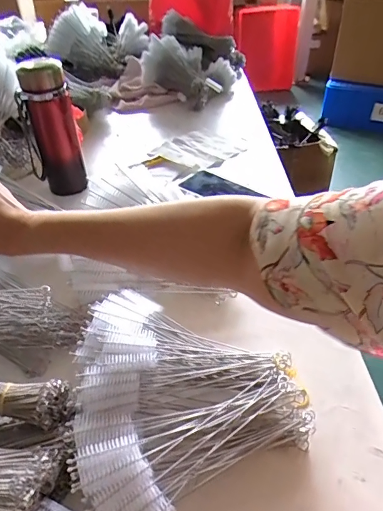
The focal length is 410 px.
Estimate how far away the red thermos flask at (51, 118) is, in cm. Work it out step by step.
Endpoints: (33, 59), (67, 196)
Real span ≈ 23.5 cm
Span in the image = √((67 − 33)² + (196 − 59)²) = 141 px
Depth = focal length × real span ÷ span in the image = 410 × 23.5 ÷ 141 = 68.3 cm
